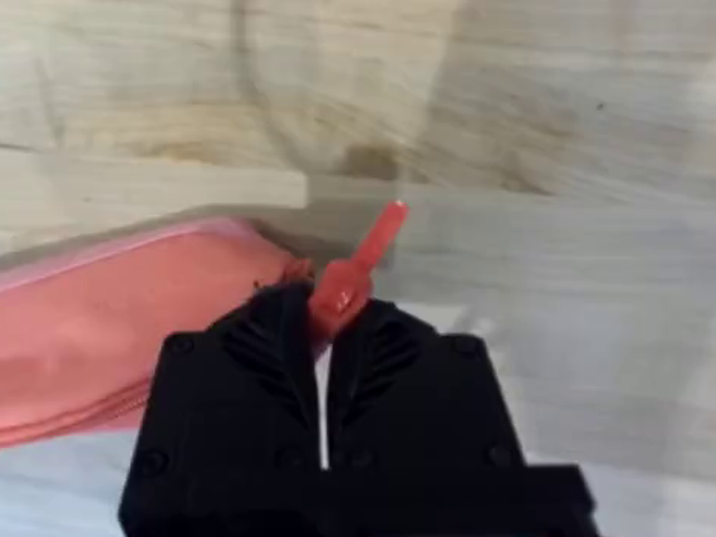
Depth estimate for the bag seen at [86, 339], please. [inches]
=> It's 8.9in away.
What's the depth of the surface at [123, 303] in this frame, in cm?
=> 22.8cm.
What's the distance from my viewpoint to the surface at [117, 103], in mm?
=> Roughly 224mm.
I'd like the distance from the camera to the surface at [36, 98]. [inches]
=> 9.0in from the camera.
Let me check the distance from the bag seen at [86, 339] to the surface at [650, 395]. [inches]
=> It's about 9.7in.
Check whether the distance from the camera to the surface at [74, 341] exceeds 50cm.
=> no
